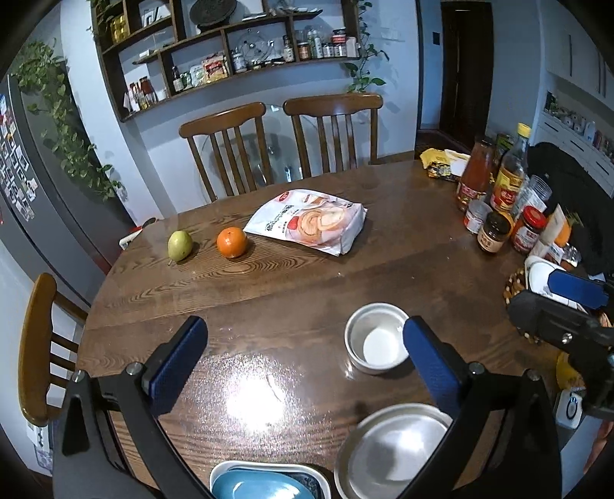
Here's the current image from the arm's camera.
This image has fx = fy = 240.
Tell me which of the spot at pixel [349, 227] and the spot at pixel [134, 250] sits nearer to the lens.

The spot at pixel [349, 227]

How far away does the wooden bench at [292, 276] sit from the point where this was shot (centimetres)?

40.4 centimeters

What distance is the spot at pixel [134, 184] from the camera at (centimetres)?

105.9 centimeters

